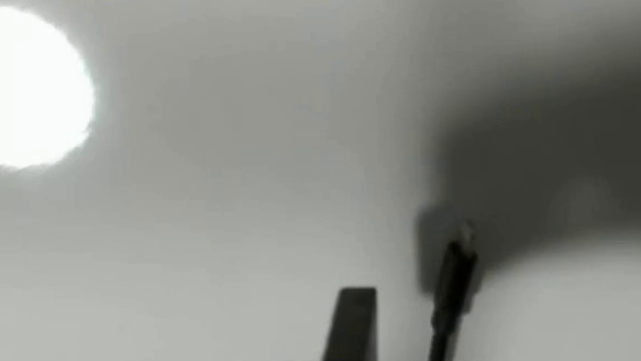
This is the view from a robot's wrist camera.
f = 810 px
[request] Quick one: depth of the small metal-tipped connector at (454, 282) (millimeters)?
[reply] ~169 mm
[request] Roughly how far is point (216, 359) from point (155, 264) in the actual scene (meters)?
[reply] ~0.026 m
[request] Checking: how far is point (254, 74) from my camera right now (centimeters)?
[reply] ~16.5 cm
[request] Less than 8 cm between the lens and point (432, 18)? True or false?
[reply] false
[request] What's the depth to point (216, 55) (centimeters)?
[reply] ~16.5 cm
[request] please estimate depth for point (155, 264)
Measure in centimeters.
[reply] ~18.3 cm
